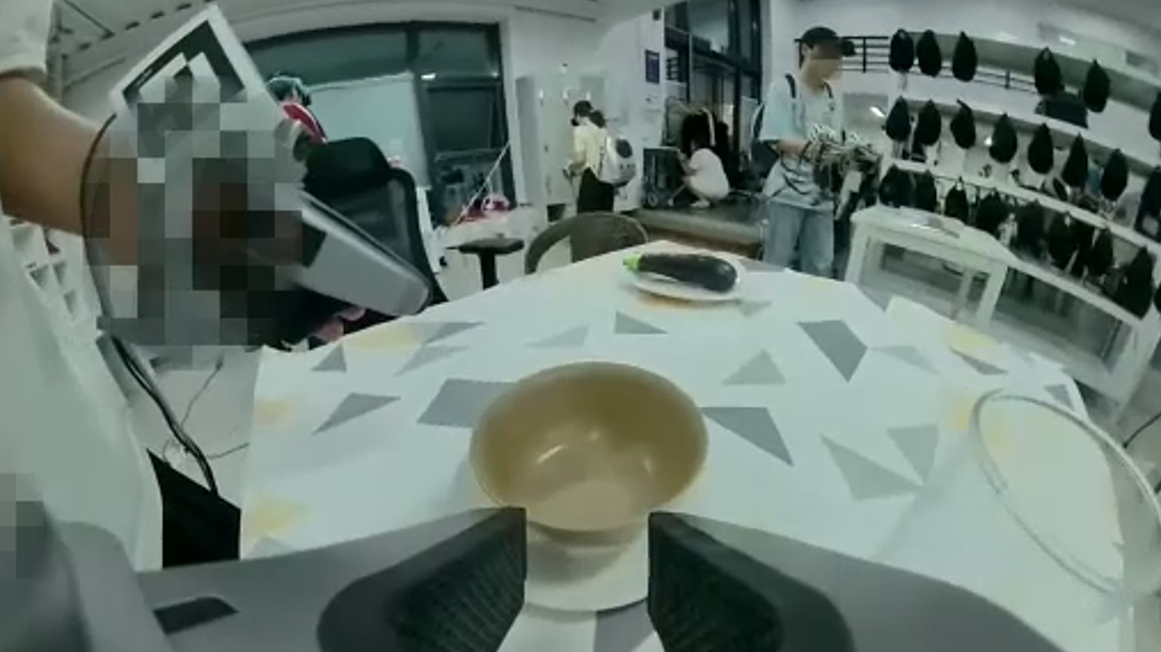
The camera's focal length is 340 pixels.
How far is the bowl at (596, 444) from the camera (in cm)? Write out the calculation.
Actual span: about 11.0 cm
Opposite edges: (506, 391), (669, 497)
Span in the image = sqrt((669 - 506)^2 + (497 - 391)^2) = 194 px
Depth = focal length * actual span / span in the image = 340 * 11.0 / 194 = 19.3 cm
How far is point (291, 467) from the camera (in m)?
0.204
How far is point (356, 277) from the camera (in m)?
0.152
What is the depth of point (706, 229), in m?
3.229
